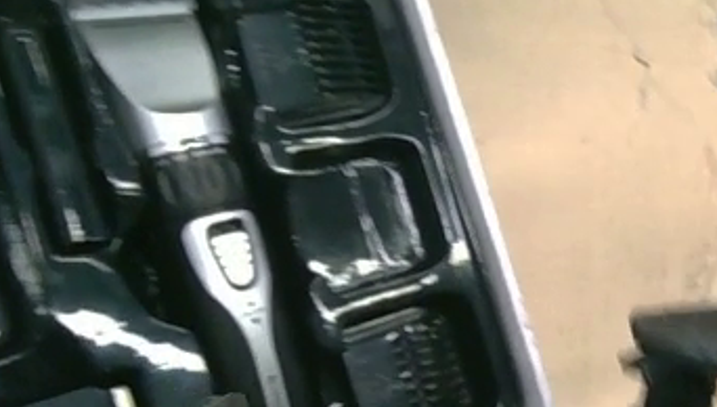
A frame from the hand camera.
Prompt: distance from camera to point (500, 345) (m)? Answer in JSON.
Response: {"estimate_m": 0.341}

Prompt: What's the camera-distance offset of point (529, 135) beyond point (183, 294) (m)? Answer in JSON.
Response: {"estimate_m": 0.152}

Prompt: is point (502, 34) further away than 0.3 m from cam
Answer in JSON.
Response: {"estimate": true}

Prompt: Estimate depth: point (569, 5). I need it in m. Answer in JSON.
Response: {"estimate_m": 0.483}

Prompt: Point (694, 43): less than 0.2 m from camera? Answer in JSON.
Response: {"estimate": false}

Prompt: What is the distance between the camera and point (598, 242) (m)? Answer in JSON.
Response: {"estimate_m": 0.453}

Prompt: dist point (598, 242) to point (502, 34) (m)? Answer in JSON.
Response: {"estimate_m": 0.116}

